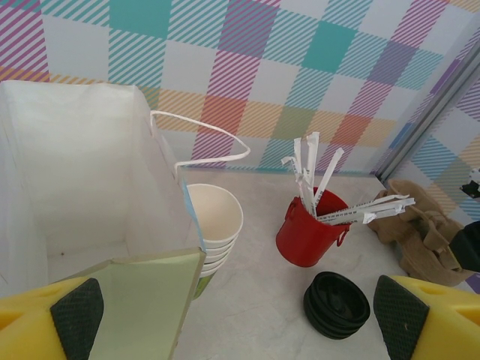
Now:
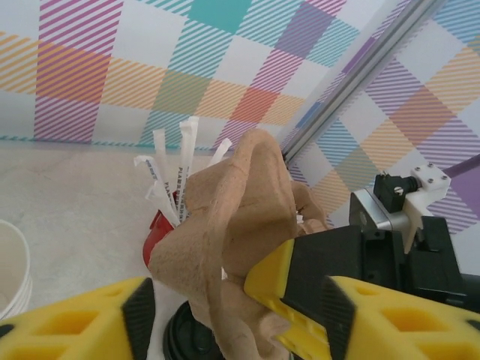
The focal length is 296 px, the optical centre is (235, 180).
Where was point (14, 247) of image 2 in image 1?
[229, 204]
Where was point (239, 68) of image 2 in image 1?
[338, 99]
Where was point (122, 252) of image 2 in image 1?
[261, 241]
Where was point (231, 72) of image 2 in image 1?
[332, 103]
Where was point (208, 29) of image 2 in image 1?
[315, 72]
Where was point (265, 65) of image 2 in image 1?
[360, 95]
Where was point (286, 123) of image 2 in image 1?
[379, 144]
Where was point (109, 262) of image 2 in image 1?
[254, 247]
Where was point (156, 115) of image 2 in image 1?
[273, 142]
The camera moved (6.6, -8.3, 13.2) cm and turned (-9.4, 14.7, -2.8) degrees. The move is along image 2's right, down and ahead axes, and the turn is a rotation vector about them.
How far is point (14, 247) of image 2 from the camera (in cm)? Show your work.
Same point in image 1: (229, 204)
Lens distortion: small
Without the rotation = (229, 204) rotated by (9.4, -14.7, 2.8) degrees = (151, 153)
Disparity in x = 151 - 14 = 137 px
Pixels from centre = 151 - 235 = -84 px
Depth = (focal length × move right - pixels from centre × move ahead) / disparity = (296 × 6.6 - (-84) × 13.2) / 137 = (1953.6 - (-1108.8)) / 137 = 3062.4 / 137 = 22.4 cm
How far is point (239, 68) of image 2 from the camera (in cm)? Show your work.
Same point in image 1: (338, 99)
Lens distortion: small
Without the rotation = (338, 99) rotated by (9.4, -14.7, 2.8) degrees = (267, 53)
Disparity in x = 267 - 239 = 28 px
Pixels from centre = 267 - 235 = 32 px
Depth = (focal length × move right - pixels from centre × move ahead) / disparity = (296 × 6.6 - 32 × 13.2) / 28 = (1953.6 - 422.4) / 28 = 1531.2 / 28 = 54.7 cm
